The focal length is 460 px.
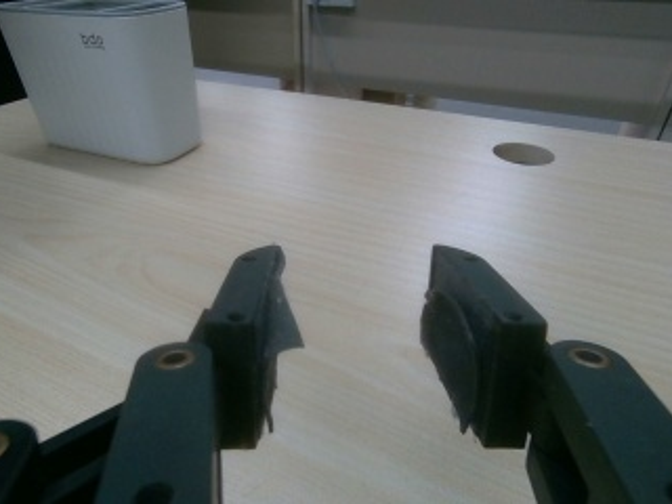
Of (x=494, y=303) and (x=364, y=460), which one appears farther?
(x=364, y=460)

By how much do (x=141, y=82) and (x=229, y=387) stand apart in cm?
31.3

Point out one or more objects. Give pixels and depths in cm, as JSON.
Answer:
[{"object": "container", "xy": [101, 78], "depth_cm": 32.5}]

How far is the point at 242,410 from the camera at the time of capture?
0.07 m

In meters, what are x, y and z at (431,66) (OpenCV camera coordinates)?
(0.318, -0.623, 1.542)

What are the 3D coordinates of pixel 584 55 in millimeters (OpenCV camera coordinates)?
(725, -574, 1360)

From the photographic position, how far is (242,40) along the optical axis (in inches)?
67.83

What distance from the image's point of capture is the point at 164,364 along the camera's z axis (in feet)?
0.22

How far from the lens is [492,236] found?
0.939 feet

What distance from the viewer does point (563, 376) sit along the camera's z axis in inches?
2.59

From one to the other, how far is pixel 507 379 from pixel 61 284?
0.24 m

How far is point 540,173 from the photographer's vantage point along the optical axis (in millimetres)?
363

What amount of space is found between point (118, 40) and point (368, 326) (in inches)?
10.20

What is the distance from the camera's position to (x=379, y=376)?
19.4 centimetres

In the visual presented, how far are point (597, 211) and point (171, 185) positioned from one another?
300 millimetres

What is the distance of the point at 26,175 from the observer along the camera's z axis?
0.34m

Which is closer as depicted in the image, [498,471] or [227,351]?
[227,351]

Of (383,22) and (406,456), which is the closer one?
(406,456)
